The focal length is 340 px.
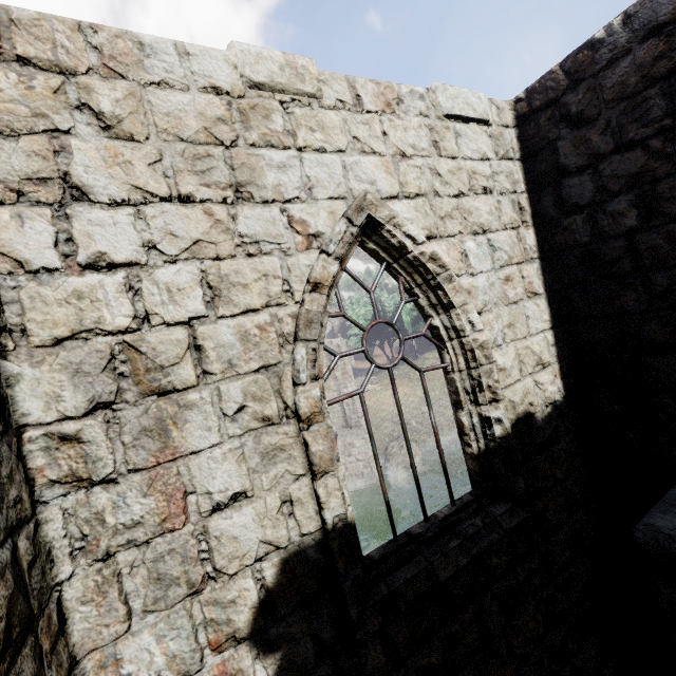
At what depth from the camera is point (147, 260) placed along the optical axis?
2.17 meters

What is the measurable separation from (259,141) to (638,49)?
3648 mm

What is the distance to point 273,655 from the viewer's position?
223 centimetres

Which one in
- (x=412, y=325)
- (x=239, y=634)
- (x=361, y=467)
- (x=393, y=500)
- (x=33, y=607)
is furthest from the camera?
(x=412, y=325)

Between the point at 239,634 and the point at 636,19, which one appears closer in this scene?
the point at 239,634

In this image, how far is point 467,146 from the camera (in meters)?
3.75

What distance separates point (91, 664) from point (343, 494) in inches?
67.2

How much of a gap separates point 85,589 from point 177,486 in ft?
2.11

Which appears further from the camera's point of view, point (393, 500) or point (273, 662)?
point (393, 500)

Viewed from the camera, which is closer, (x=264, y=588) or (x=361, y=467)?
(x=264, y=588)

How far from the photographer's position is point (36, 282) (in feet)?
6.23

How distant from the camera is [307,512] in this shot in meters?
2.45

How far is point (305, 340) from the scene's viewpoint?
8.36ft

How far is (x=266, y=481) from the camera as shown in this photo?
2342 mm

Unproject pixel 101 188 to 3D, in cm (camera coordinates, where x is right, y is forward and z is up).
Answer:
(-147, 210, 93)

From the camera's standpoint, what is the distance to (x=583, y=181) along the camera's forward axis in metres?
3.73

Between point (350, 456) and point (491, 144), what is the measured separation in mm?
22040

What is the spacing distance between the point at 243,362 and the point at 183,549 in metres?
1.19

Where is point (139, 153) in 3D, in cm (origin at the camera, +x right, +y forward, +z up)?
(-130, 222, 121)

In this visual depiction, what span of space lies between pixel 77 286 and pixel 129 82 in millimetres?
1423

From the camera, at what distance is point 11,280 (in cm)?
185

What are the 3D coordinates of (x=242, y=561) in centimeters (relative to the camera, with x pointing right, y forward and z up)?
(-63, 221, -146)

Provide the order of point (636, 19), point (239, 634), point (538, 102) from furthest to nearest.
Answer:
point (538, 102) > point (636, 19) > point (239, 634)
